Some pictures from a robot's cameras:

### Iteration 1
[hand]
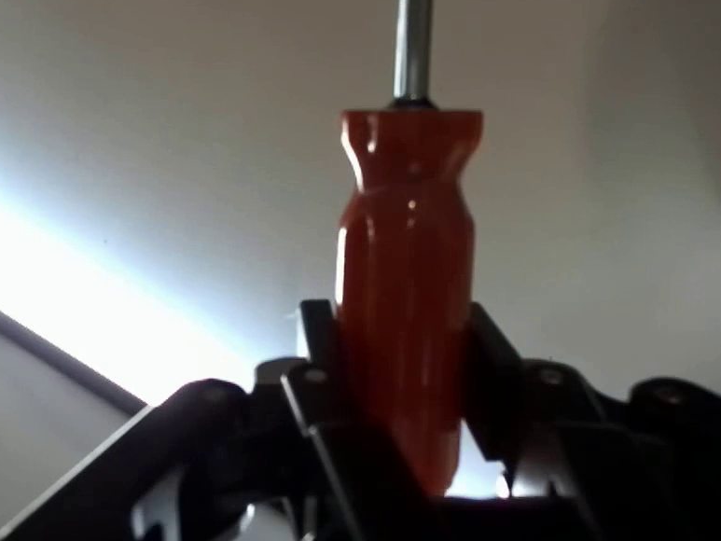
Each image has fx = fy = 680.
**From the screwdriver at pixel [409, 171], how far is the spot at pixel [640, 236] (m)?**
0.268 m


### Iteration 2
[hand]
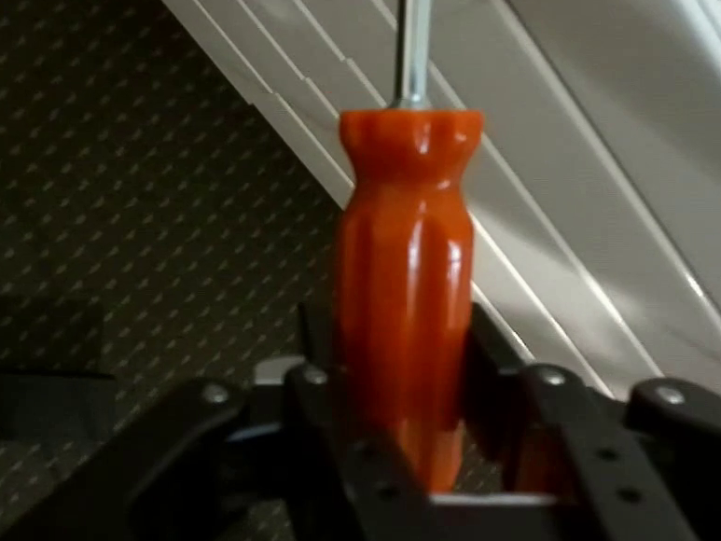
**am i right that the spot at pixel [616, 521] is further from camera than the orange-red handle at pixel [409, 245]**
No

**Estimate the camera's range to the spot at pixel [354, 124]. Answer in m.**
0.138 m

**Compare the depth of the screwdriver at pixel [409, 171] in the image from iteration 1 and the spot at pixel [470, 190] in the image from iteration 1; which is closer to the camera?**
The screwdriver at pixel [409, 171] in the image from iteration 1

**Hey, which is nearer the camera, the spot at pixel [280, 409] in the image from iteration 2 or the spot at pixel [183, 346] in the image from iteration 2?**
The spot at pixel [280, 409] in the image from iteration 2

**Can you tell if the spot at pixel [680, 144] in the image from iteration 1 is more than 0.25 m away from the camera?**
Yes

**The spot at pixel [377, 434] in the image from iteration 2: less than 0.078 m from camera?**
No

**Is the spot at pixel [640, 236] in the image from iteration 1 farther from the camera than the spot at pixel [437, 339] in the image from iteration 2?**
Yes

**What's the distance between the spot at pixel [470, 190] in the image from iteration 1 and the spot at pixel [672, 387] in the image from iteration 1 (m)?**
0.263 m

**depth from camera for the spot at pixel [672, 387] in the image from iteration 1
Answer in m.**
0.128 m

